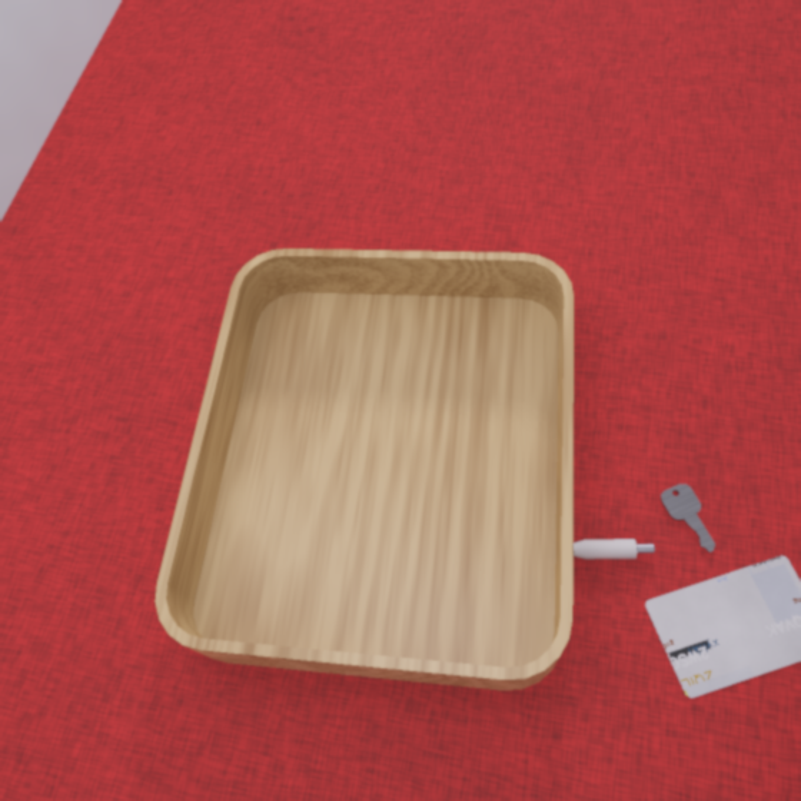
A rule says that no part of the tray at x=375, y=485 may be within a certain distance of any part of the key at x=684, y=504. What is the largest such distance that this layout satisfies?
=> about 2 inches
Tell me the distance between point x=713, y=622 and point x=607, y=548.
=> about 3 inches
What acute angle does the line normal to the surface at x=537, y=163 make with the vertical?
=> about 0°
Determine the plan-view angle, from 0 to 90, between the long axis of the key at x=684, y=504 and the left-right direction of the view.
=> about 68°
